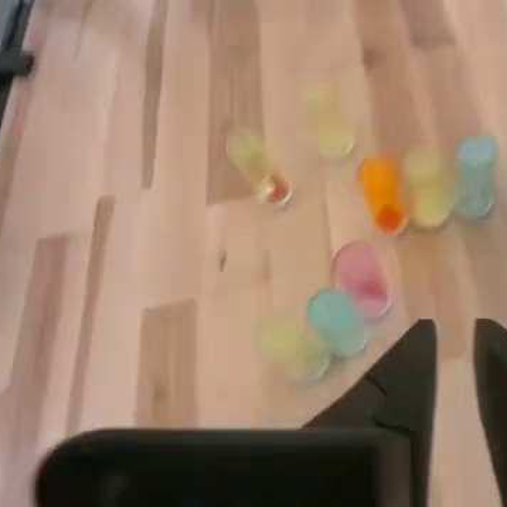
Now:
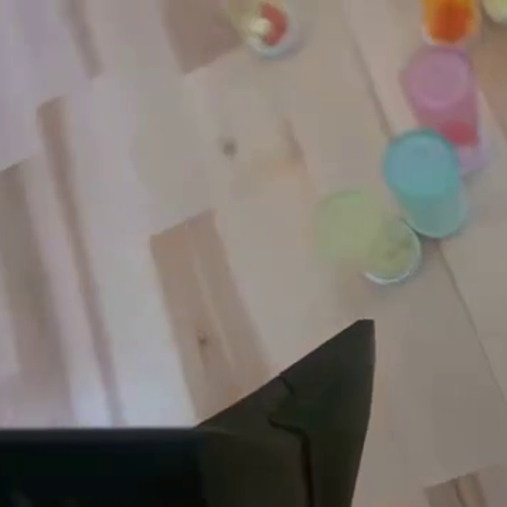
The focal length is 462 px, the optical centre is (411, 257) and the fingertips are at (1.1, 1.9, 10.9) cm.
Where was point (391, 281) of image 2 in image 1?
[303, 378]
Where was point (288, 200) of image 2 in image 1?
[250, 306]
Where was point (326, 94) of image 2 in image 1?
[298, 242]
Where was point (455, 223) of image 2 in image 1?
[357, 348]
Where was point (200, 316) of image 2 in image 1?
[162, 375]
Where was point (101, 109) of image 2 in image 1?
[142, 212]
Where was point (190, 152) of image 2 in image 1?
[193, 257]
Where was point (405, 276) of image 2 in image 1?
[314, 378]
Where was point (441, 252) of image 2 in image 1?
[343, 366]
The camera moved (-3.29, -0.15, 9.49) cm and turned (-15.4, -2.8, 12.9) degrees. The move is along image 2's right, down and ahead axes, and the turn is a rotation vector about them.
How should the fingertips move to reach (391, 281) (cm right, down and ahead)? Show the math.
Match in image 1: (303, 378)
Lens distortion: small
With the camera's turn undone = (303, 378) rotated by (15.4, 2.8, -12.9) degrees = (345, 269)
Disparity in x = 345 - 391 = -46 px
Pixels from centre = 345 - 411 = -66 px
Depth = (focal length × move right - pixels from centre × move ahead) / disparity = (462 × (-3.29) - (-66) × 9.49) / (-46) = (-1519.98 - (-626.34)) / (-46) = -893.64 / (-46) = 19.4 cm
Right of the camera = (x - centre x) × depth / focal length = (391 - 411) × 19.4 / 462 = -0.8 cm
Down from the camera = (y - centre y) × depth / focal length = (281 - 257) × 19.4 / 462 = 1.0 cm
Offset = (right, down, depth) - fingertips = (-0.8, 1.0, 19.4) - (1.1, 1.9, 10.9) = (-1.9, -0.9, 8.5) cm
Would the fingertips close on that exact spot? no
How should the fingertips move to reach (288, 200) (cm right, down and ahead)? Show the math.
Match in image 1: (250, 306)
Lens distortion: small, but there's too little parallax to triangulate reliably
Estimated depth ≈ 21.4 cm
Right of the camera = (x - centre x) × depth / focal length = (288 - 411) × 21.4 / 462 = -5.7 cm
Down from the camera = (y - centre y) × depth / focal length = (200 - 257) × 21.4 / 462 = -2.6 cm
Offset = (right, down, depth) - fingertips = (-5.7, -2.6, 21.4) - (1.1, 1.9, 10.9) = (-6.8, -4.5, 10.5) cm
Would the fingertips close on that exact spot? no
